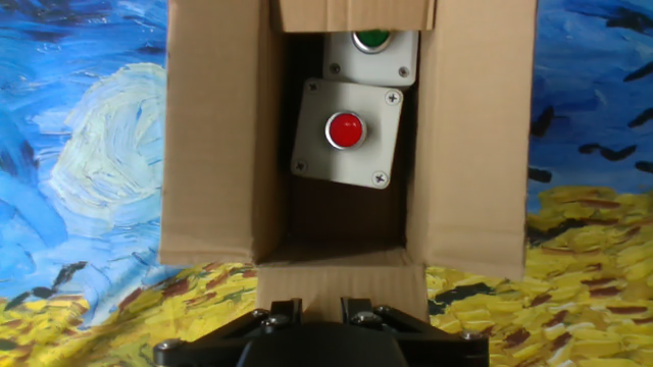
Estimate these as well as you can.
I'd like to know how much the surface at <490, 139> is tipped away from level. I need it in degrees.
33°
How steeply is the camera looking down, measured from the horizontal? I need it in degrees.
86°
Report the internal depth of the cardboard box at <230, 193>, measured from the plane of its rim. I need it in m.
0.156 meters
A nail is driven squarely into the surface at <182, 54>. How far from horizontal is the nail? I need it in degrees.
73°
